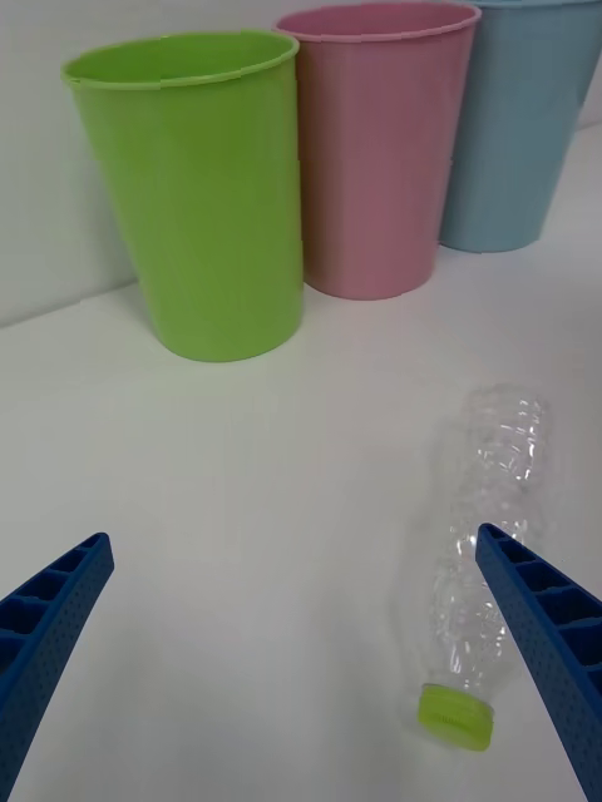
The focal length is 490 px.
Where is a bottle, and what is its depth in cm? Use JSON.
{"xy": [502, 471], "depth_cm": 31.1}
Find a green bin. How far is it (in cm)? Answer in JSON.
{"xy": [200, 163], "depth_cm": 32.4}
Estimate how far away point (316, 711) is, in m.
0.246
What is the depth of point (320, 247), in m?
0.483
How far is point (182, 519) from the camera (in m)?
0.338
